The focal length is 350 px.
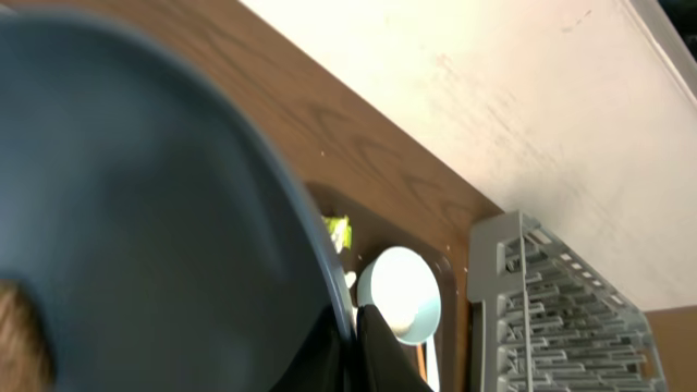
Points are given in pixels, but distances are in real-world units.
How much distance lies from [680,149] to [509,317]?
1.316ft

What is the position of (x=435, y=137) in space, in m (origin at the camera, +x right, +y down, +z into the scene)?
(0.157, -0.110, 0.662)

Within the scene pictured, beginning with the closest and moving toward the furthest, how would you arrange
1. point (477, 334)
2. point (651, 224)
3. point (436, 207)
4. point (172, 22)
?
point (172, 22), point (477, 334), point (436, 207), point (651, 224)

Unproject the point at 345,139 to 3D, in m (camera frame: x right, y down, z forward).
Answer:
(-0.009, -0.089, 0.558)

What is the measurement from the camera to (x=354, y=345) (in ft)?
0.256

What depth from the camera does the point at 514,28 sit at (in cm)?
48.2

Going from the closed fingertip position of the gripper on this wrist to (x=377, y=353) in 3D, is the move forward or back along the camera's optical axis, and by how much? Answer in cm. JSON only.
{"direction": "back", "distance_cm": 2.9}

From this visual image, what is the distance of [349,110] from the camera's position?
1.943ft

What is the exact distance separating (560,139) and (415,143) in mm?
247

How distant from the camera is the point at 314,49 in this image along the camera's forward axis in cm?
57.4

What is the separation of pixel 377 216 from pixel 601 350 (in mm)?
607

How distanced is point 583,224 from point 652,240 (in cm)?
14.8

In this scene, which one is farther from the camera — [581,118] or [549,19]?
[581,118]

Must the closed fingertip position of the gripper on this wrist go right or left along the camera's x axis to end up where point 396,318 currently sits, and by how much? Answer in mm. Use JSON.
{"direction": "right", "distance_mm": 60}

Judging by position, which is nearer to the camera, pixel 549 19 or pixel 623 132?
pixel 549 19

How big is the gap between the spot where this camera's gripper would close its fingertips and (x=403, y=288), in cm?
40.1

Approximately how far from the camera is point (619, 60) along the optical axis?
0.485 m

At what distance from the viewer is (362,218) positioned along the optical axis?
0.507m

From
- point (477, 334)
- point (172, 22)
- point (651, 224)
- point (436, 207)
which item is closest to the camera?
point (172, 22)

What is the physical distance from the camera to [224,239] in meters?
0.129

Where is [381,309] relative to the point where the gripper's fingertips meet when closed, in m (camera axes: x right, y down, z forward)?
(0.040, 0.111, 0.356)

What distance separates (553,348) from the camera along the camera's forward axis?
2.150ft

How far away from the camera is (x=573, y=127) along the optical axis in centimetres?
58.2

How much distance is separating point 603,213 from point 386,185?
487 millimetres

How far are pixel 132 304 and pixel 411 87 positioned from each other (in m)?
0.535

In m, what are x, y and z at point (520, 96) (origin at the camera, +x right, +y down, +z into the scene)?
(0.268, -0.159, 0.559)

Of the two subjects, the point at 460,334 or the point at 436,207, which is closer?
the point at 460,334
